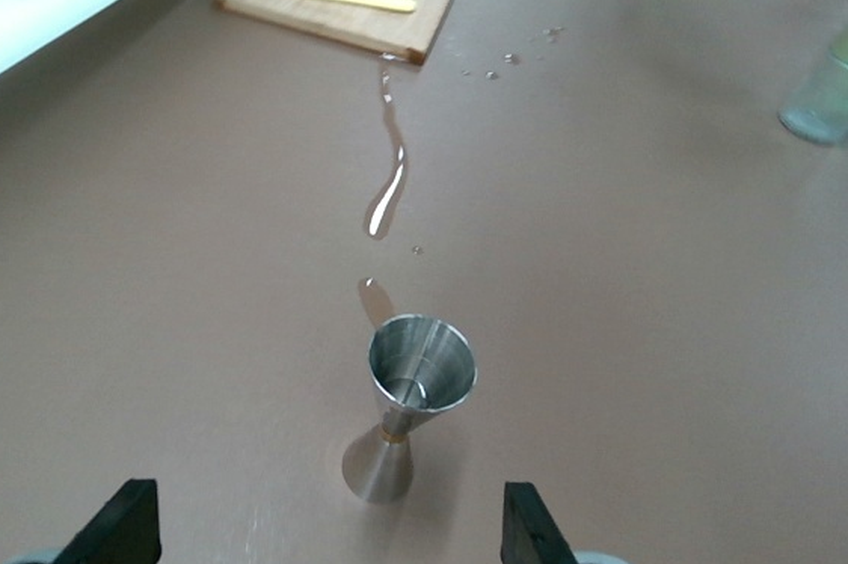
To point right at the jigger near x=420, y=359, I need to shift 0.034 m to the right and 0.011 m up.
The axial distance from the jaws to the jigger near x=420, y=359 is 0.113 m.
